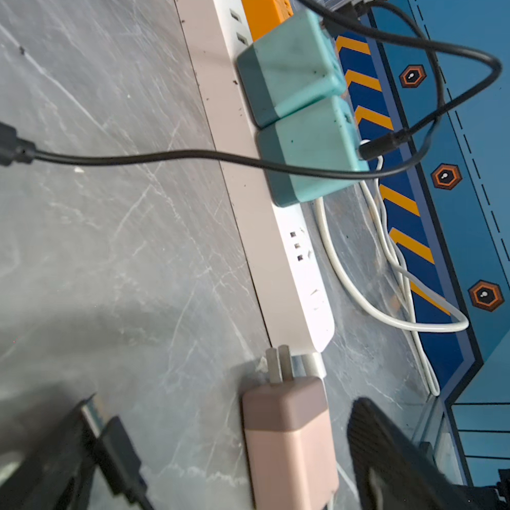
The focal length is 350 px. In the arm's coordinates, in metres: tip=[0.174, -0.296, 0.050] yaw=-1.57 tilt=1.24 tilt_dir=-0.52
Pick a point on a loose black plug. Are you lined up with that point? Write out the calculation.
Loose black plug: pixel (119, 452)
Where the gripper would land if lowered vertically: (137, 418)
Gap right in the picture ≈ -0.018 m
Gap up in the picture ≈ -0.008 m
Picture right, in the arm's axes = (cos(yaw), sin(yaw)) = (cos(-1.57), sin(-1.57)) = (0.001, -1.000)
Picture up, in the arm's axes = (-sin(yaw), cos(yaw)) = (1.000, 0.001)
Move = gap right * picture right + gap up * picture up = -0.018 * (0.001, -1.000) + (-0.008) * (1.000, 0.001) = (-0.008, 0.018) m
Goal = tip + move = (0.174, -0.296) + (-0.008, 0.018) = (0.166, -0.278) m
Distance to move = sqrt((-0.008)^2 + 0.018^2) = 0.01970 m
Lined up (within 0.02 m)? 0.01970 < 0.02, so yes
